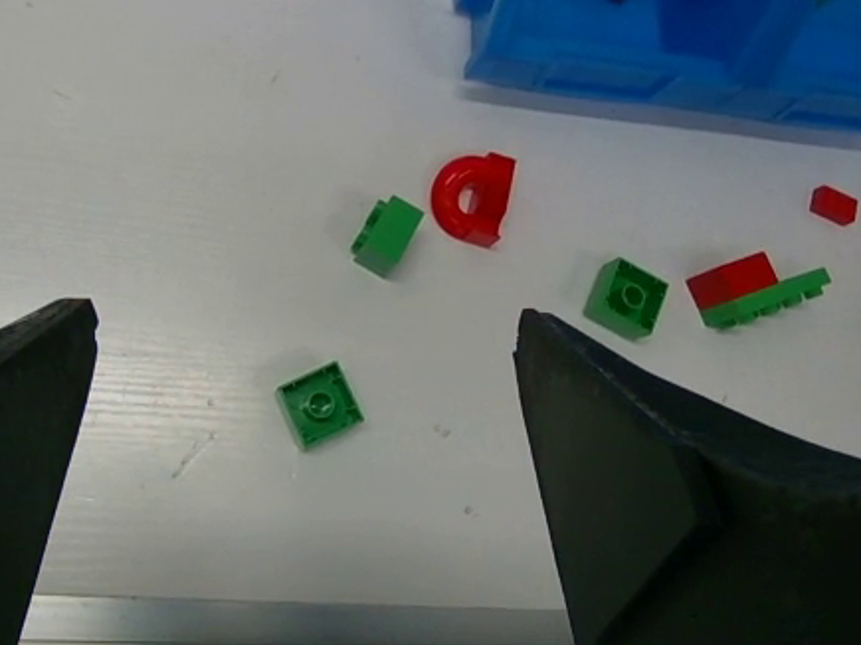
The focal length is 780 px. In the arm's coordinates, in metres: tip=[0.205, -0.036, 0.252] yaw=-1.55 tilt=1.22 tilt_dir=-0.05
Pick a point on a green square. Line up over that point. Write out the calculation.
Green square: pixel (321, 408)
Spot straight below the gripper: (229, 430)
Error right in the image ≈ 0.043 m
Error up in the image ≈ 0.011 m
Image right, in the arm's axes = (cos(yaw), sin(yaw)) = (cos(-1.55), sin(-1.55)) = (0.021, -1.000)
Image up, in the arm's axes = (-sin(yaw), cos(yaw)) = (1.000, 0.021)
Move = error right × image right + error up × image up = 0.043 × (0.021, -1.000) + 0.011 × (1.000, 0.021) = (0.012, -0.043) m
Target = tip + move = (0.205, -0.036) + (0.012, -0.043) = (0.217, -0.079) m
Length of the move = √(0.012² + (-0.043)²) = 0.045 m
Lined up before the move (within 0.02 m)? 0.045 ≥ 0.02, so no
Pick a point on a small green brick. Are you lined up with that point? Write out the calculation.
Small green brick: pixel (624, 303)
Spot straight below the gripper: (229, 430)
Error right in the image ≈ 0.203 m
Error up in the image ≈ 0.068 m
Image right, in the arm's axes = (cos(yaw), sin(yaw)) = (cos(-1.55), sin(-1.55)) = (0.021, -1.000)
Image up, in the arm's axes = (-sin(yaw), cos(yaw)) = (1.000, 0.021)
Move = error right × image right + error up × image up = 0.203 × (0.021, -1.000) + 0.068 × (1.000, 0.021) = (0.072, -0.202) m
Target = tip + move = (0.205, -0.036) + (0.072, -0.202) = (0.277, -0.238) m
Length of the move = √(0.072² + (-0.202)²) = 0.214 m
Lined up (within 0.02 m)? 0.214 ≥ 0.02, so no
